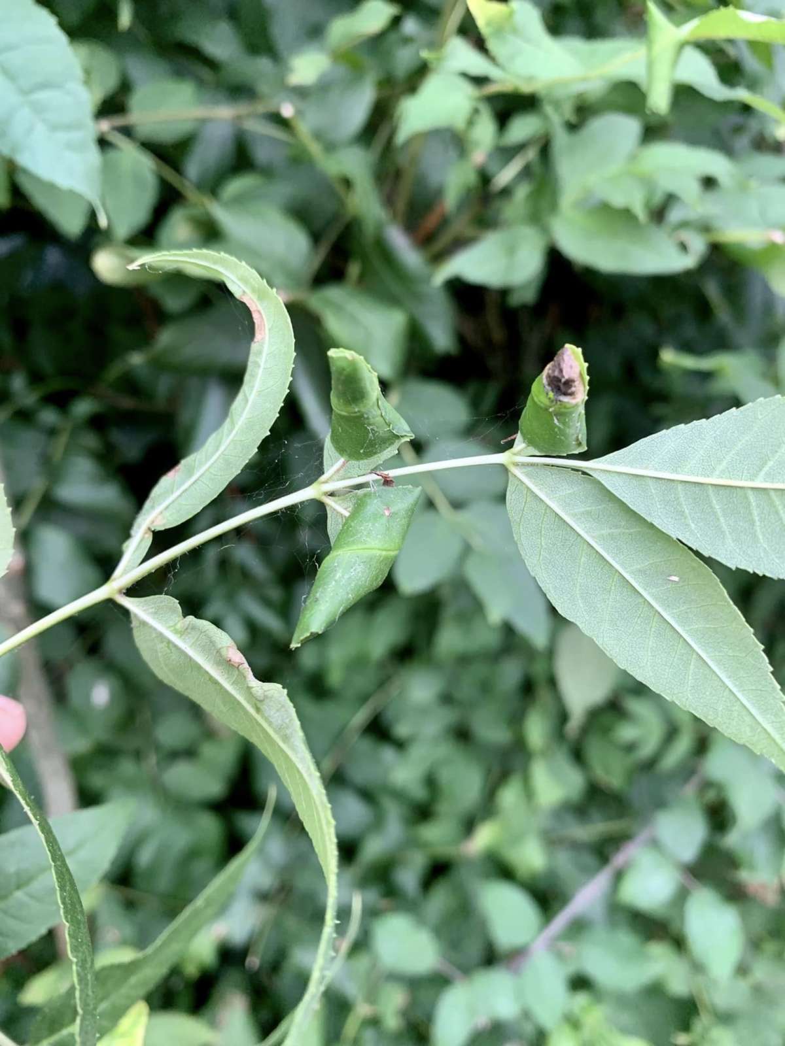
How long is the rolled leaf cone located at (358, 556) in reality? approximately 3.1 cm
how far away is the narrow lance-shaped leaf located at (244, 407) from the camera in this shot approximately 15.9 cm
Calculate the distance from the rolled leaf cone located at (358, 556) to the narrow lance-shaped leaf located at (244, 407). approximately 3.4 cm
